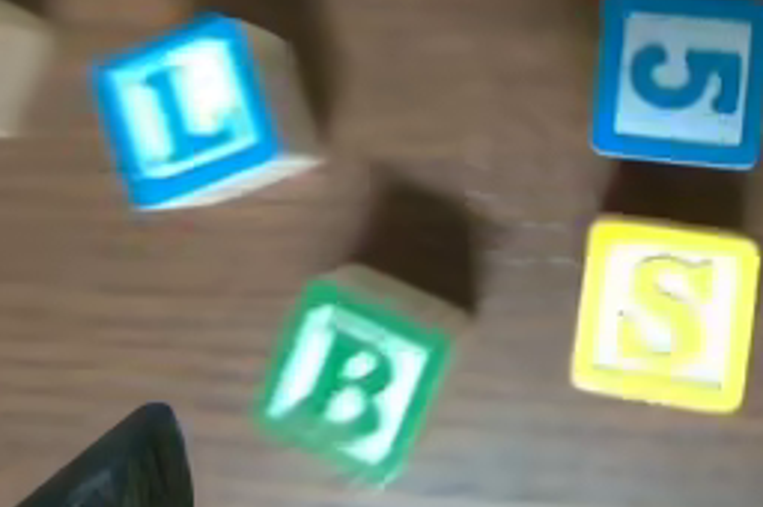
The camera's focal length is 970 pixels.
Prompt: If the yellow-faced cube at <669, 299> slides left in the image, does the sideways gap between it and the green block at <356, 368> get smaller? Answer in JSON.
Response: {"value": "yes"}

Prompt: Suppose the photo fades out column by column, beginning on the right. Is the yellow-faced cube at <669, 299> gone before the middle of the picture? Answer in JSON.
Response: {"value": "yes"}

